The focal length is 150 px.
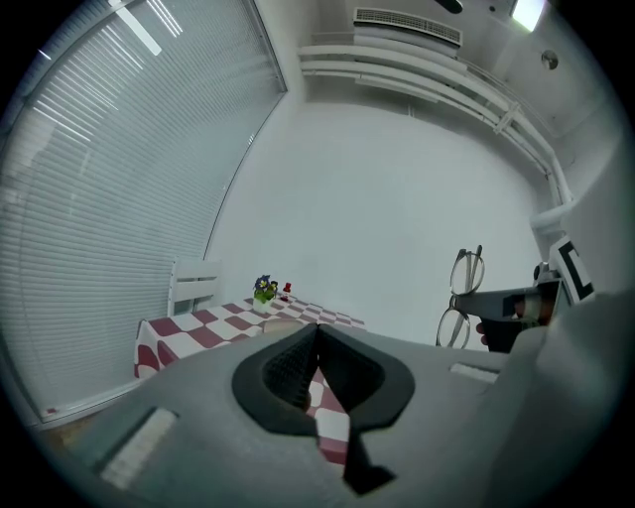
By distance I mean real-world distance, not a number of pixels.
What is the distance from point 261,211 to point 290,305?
703mm

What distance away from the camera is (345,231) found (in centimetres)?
95.2

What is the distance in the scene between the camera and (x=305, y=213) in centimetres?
100.4

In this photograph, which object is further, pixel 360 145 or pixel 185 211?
pixel 360 145

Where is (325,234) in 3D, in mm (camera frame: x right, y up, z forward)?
(61, 123, 969)

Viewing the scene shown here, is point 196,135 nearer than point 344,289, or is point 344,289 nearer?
point 196,135

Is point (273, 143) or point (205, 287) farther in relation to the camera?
point (273, 143)

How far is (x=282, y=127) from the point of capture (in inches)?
41.57

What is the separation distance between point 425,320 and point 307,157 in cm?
146.0

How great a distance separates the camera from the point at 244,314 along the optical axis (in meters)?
0.506

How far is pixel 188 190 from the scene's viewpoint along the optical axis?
58.5 centimetres

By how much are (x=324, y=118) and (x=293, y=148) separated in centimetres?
44.3

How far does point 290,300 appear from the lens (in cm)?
87.8

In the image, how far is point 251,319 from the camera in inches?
18.97

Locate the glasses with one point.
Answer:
(468,270)

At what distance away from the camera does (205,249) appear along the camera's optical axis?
2.640 feet

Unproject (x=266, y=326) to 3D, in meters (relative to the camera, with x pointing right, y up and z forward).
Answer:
(-0.141, -0.207, 0.386)

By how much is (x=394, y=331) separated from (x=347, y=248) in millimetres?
627
